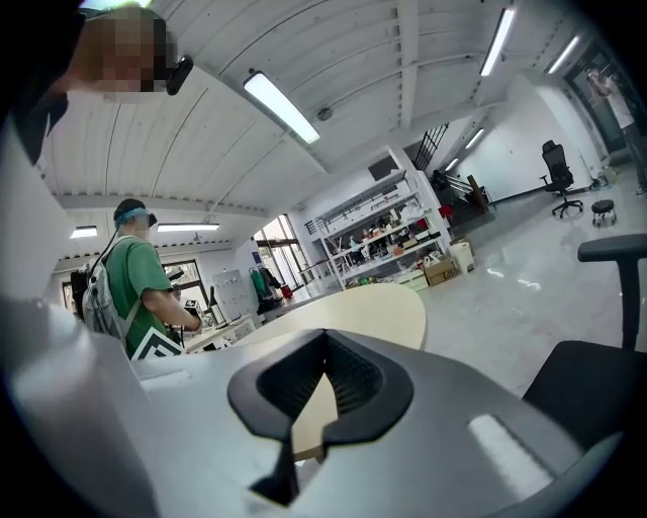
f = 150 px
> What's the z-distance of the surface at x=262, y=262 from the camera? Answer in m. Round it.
4.9
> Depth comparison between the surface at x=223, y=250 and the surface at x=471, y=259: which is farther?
surface at x=223, y=250
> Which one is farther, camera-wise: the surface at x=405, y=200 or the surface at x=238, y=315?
surface at x=238, y=315
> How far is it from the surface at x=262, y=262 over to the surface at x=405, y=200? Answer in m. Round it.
4.5
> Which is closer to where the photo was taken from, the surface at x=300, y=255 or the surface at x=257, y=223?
surface at x=257, y=223
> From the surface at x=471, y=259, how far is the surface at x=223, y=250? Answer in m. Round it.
5.6
